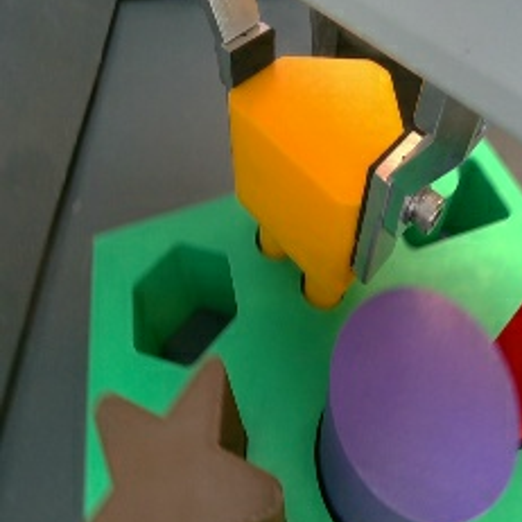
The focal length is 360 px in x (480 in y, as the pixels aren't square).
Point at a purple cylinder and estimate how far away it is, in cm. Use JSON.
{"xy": [419, 437], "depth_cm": 9.5}
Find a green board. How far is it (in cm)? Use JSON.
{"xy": [491, 249], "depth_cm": 18.1}
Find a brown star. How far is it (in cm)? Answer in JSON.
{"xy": [184, 482], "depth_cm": 9.0}
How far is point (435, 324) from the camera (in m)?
0.109
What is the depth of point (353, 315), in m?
0.112
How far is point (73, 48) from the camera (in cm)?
32.1
